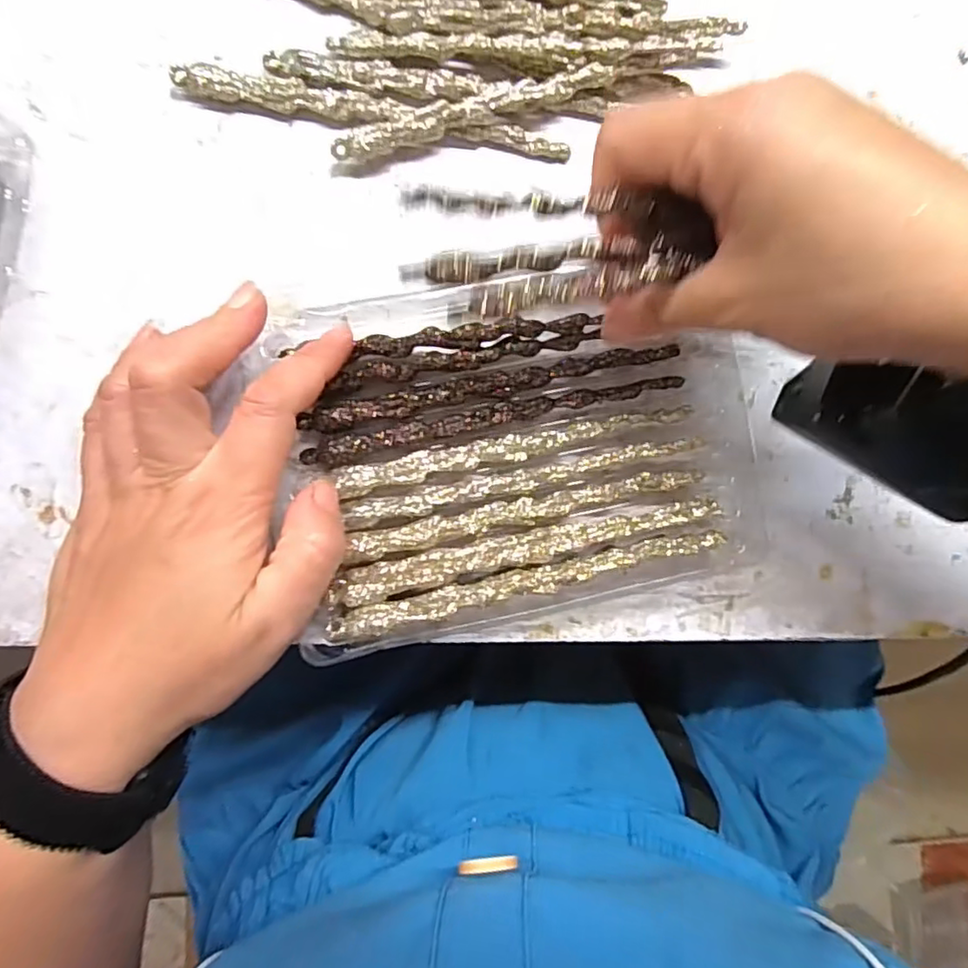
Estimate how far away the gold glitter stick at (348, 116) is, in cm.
24.2
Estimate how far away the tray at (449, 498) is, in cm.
23.9
